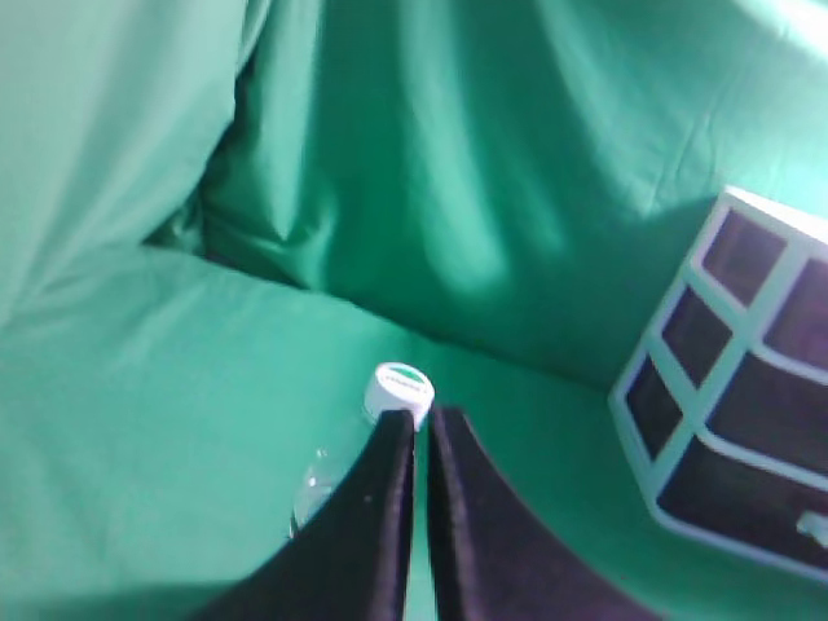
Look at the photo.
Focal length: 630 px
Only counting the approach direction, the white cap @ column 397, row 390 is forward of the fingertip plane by 16.2 centimeters.
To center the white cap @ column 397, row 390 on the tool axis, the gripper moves 1.1 centimeters to the left and 7.9 centimeters down.
